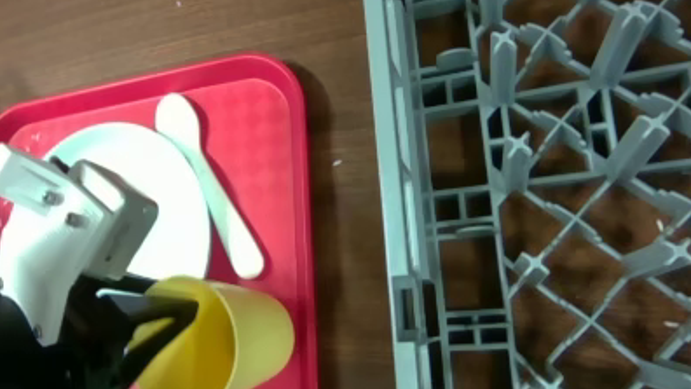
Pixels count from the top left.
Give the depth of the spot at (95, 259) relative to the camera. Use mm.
The camera is 226 millimeters from the spot at (95, 259).
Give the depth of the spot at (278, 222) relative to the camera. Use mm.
The camera is 381 millimeters from the spot at (278, 222).
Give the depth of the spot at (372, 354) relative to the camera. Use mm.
The camera is 351 millimeters from the spot at (372, 354).
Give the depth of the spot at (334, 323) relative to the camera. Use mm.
The camera is 361 millimeters from the spot at (334, 323).
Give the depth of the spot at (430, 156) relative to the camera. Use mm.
The camera is 366 millimeters from the spot at (430, 156).
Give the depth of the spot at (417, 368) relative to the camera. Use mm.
The camera is 251 millimeters from the spot at (417, 368).
